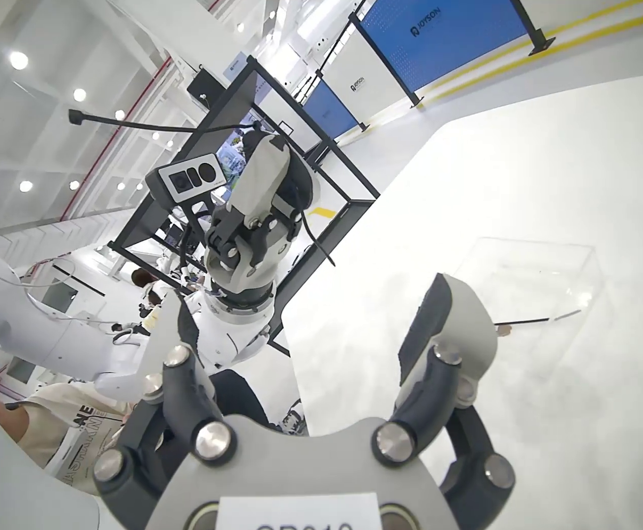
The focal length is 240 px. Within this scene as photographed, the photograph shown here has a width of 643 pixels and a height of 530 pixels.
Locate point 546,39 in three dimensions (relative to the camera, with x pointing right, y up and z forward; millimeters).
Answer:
(1625, 1619, 1514)

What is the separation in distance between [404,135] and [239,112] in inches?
81.18

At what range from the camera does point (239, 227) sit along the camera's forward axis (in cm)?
16.5

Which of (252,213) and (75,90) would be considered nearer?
(252,213)

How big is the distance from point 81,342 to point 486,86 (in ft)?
8.963

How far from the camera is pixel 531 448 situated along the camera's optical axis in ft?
0.528

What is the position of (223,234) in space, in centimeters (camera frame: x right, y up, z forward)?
(-6.8, 2.1, 16.5)

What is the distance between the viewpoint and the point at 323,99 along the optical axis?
12.862ft

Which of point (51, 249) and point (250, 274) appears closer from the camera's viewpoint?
point (250, 274)

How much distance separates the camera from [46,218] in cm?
324.8

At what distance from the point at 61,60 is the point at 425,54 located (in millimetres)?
3785

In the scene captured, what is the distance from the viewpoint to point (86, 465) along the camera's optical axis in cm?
69.4

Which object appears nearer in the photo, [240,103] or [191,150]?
[191,150]

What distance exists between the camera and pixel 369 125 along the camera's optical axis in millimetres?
3723

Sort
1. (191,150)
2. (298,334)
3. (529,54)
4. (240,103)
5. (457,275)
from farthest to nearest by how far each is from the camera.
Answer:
(529,54) → (240,103) → (191,150) → (298,334) → (457,275)

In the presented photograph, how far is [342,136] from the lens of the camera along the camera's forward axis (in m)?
4.371

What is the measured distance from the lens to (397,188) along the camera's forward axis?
0.531 m

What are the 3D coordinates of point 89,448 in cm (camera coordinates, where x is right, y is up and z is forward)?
(-75.6, -60.0, 72.5)

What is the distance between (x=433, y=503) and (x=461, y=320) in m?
0.050

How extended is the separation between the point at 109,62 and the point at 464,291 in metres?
4.383

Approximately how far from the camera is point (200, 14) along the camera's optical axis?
235.7 cm

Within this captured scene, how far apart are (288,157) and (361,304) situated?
0.292 metres

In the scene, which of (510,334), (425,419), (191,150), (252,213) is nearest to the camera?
(425,419)
